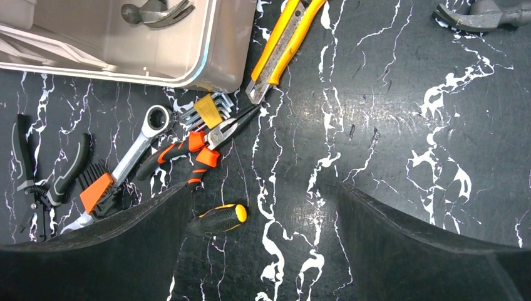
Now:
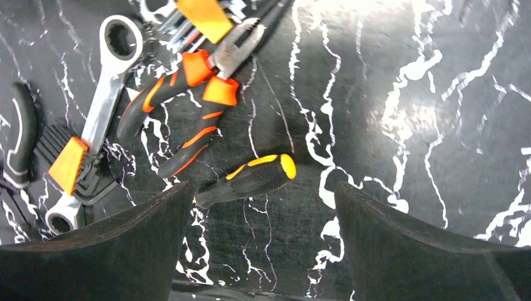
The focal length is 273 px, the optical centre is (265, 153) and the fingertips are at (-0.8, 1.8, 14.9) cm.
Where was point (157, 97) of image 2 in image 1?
[168, 154]
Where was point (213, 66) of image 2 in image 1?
[206, 141]
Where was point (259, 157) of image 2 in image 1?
[224, 205]
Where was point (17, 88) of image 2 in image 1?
[84, 136]
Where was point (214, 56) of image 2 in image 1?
[208, 136]
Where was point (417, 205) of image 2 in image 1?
[330, 260]
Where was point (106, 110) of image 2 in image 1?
[134, 158]
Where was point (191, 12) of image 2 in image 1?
[201, 109]
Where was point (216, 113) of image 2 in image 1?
[202, 170]
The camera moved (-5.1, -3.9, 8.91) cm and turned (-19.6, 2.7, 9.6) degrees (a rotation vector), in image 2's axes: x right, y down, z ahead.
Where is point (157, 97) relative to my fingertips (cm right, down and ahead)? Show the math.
Same point in image 1: (168, 154)
Lens distortion: small
Without the rotation = (168, 154) rotated by (19.6, -2.7, -9.6) degrees = (141, 76)
Disparity in y = 76 - 97 = -21 px
Pixels from centre = 76 - 153 = -77 px
Depth = (focal length * move down - pixels from centre * move ahead) / disparity = (273 * (-3.9) - (-77) * 8.91) / (-21) = (-1064.7 - (-686.07)) / (-21) = -378.63 / (-21) = 18.0 cm
Right of the camera = (x - centre x) * depth / focal length = (157 - 265) * 18.0 / 273 = -7.1 cm
Down from the camera = (y - centre y) * depth / focal length = (97 - 153) * 18.0 / 273 = -3.7 cm
From the fingertips = (right, down, depth) - fingertips = (-7.1, -3.7, 18.0) - (-0.8, 1.8, 14.9) = (-6.3, -5.5, 3.1) cm
Between the fingers? no
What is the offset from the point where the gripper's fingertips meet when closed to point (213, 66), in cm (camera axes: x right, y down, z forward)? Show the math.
Same point in image 1: (206, 141)
Lens distortion: small
Without the rotation = (206, 141) rotated by (19.6, -2.7, -9.6) degrees = (178, 54)
Disparity in x = 178 - 213 = -35 px
Pixels from centre = 178 - 265 = -87 px
Depth = (focal length * move right - pixels from centre * move ahead) / disparity = (273 * (-5.1) - (-87) * 8.91) / (-35) = (-1392.3 - (-775.17)) / (-35) = -617.13 / (-35) = 17.6 cm
Right of the camera = (x - centre x) * depth / focal length = (213 - 265) * 17.6 / 273 = -3.4 cm
Down from the camera = (y - centre y) * depth / focal length = (66 - 153) * 17.6 / 273 = -5.6 cm
From the fingertips = (right, down, depth) - fingertips = (-3.4, -5.6, 17.6) - (-0.8, 1.8, 14.9) = (-2.6, -7.4, 2.7) cm
Between the fingers? no
